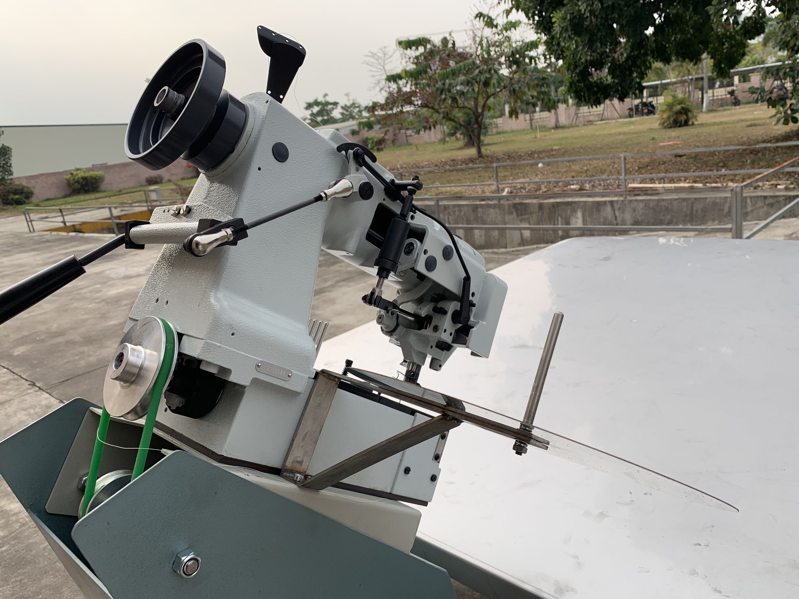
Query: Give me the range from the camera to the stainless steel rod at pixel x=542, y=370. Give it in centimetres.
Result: I'd say 110.8 cm.
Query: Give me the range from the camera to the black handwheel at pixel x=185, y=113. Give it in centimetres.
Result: I'd say 89.2 cm.
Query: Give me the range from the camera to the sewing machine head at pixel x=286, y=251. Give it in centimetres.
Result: I'd say 98.6 cm.
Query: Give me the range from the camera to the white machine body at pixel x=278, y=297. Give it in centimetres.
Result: I'd say 98.4 cm.
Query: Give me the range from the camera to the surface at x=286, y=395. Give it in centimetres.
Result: I'd say 98.4 cm.
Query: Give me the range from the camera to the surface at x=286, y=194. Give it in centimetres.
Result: I'd say 98.6 cm.
